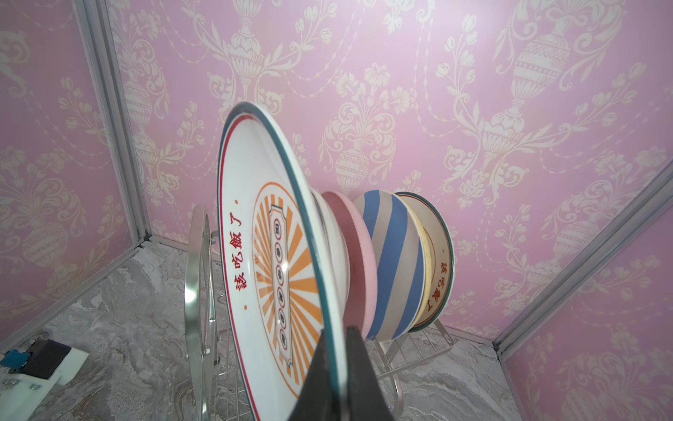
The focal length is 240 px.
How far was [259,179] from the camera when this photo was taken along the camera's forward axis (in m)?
0.163

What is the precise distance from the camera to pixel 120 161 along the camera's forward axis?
0.635 metres

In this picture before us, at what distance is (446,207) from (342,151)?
0.286 meters

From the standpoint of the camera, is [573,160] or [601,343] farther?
[601,343]

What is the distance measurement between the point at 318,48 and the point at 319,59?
17mm

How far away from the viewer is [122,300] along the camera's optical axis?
0.579 metres

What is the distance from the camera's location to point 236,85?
1.735 feet

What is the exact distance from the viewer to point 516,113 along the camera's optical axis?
46.7cm

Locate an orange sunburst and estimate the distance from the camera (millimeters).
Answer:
(269, 255), 175 millimeters

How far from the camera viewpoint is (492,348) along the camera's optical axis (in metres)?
0.728

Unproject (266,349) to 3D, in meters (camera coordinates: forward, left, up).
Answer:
(0.190, 0.057, -0.108)

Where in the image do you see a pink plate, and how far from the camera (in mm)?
(358, 255), 246 mm

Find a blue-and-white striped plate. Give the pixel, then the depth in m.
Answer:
[395,262], 0.315 m

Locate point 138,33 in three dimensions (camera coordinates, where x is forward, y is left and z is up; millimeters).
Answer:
(512, 433, 350)

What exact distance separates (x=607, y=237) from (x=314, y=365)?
0.774 metres

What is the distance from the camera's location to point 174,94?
561 millimetres

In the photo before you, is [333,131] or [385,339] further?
[333,131]

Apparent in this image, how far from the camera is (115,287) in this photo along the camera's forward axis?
1.969 feet

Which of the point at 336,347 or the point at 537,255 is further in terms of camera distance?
the point at 537,255

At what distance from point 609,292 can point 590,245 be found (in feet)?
0.329
